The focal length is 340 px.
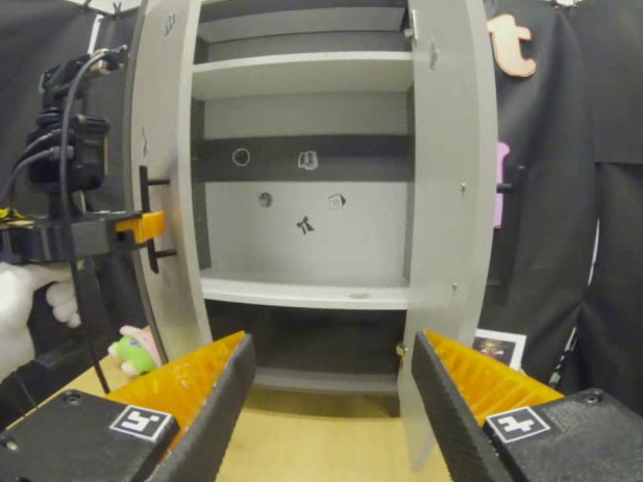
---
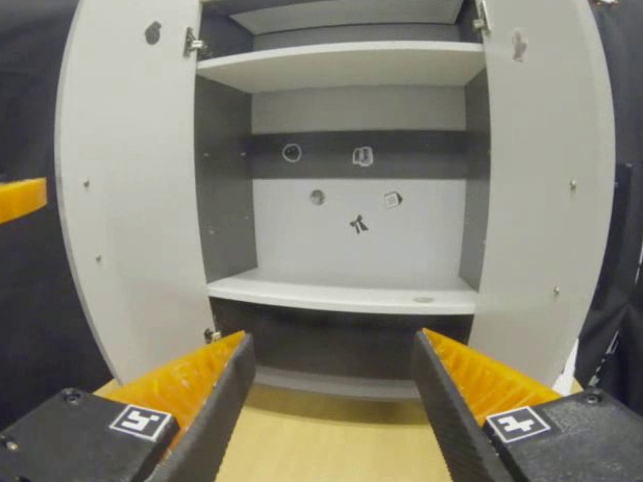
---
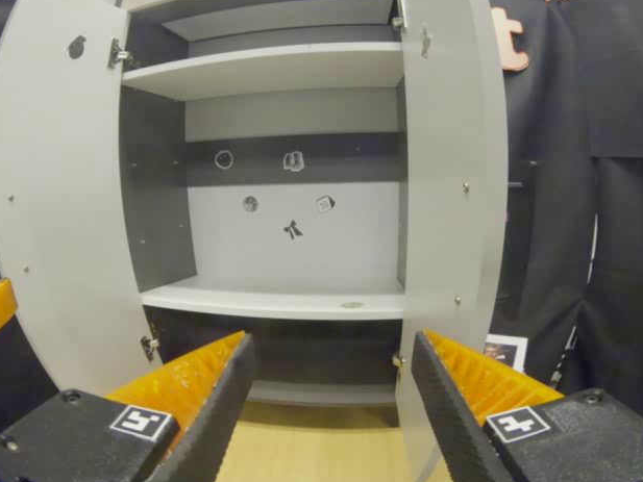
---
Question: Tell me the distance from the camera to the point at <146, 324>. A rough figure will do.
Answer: 598 mm

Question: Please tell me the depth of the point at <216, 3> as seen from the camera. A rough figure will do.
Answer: 440 mm

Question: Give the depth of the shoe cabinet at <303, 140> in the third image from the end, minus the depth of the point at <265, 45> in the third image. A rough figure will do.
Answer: 148 mm

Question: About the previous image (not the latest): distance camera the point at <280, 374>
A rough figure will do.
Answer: 714 mm

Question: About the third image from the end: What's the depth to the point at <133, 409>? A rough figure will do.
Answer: 74 mm

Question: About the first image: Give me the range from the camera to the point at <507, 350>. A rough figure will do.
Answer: 698 mm

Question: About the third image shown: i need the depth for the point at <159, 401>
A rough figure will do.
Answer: 91 mm

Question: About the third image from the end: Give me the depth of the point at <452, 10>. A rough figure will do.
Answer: 206 mm

